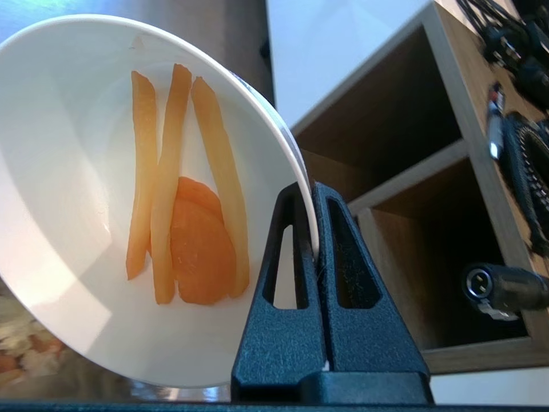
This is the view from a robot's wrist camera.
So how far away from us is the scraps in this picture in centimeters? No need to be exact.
around 14 cm
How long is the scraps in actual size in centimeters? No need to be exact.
around 5 cm
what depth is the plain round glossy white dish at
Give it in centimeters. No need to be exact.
around 14 cm
